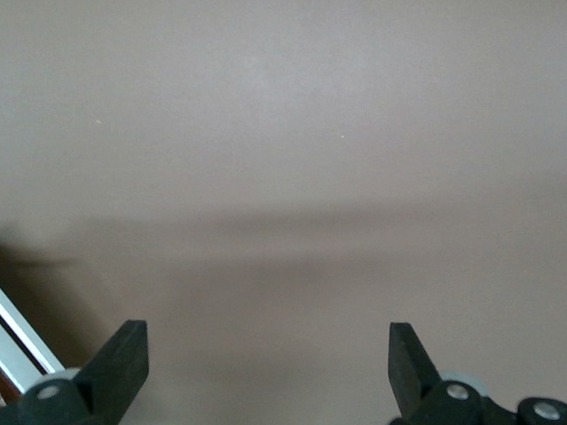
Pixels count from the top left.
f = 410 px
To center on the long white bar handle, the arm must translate left.
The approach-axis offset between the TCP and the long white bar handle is 0.239 metres.
